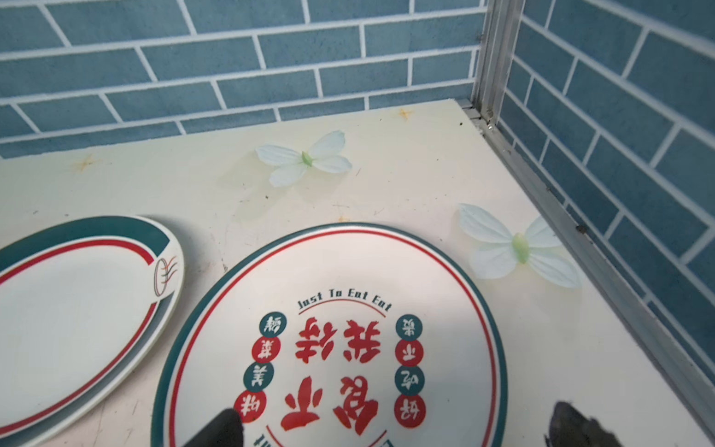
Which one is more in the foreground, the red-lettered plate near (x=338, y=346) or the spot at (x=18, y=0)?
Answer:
The red-lettered plate near (x=338, y=346)
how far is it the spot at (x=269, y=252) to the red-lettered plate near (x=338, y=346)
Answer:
9.0 centimetres
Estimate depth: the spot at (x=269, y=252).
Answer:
25.5 centimetres
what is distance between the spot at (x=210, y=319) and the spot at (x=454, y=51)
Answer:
42.8 centimetres
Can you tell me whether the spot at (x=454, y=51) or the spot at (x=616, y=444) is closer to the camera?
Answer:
The spot at (x=616, y=444)
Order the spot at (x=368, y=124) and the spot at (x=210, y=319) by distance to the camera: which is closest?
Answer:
The spot at (x=210, y=319)
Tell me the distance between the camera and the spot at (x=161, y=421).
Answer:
17.5 centimetres
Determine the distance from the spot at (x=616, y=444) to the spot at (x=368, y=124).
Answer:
38.8 centimetres
